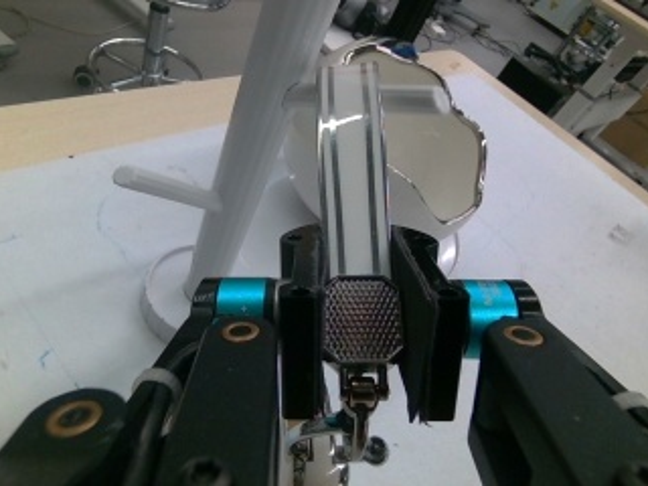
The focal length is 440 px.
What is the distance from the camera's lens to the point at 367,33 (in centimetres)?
233.7

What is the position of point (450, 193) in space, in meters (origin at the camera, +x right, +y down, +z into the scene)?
(0.086, -0.034, 0.303)

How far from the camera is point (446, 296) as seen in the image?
0.257ft

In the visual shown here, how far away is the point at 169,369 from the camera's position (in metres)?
0.069

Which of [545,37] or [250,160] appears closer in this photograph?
[250,160]

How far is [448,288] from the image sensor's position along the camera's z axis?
0.080 m

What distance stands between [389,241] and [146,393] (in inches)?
2.46

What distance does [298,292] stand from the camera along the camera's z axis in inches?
3.12

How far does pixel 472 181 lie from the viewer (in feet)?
0.963

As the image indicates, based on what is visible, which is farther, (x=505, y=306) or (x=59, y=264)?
(x=59, y=264)

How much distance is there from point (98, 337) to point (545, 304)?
322mm

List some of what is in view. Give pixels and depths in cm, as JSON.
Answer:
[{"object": "textured metal fob", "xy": [363, 316], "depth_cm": 9.3}, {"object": "egg-shaped bowl", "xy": [434, 152], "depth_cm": 31.4}]

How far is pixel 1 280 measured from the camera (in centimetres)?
20.0

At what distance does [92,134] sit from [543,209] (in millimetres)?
424

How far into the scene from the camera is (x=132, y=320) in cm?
21.3

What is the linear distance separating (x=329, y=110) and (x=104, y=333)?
0.159 m

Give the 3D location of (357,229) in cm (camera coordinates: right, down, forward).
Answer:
(0.8, -0.3, 10.2)

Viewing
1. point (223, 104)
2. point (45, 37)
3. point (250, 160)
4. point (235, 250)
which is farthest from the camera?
point (45, 37)
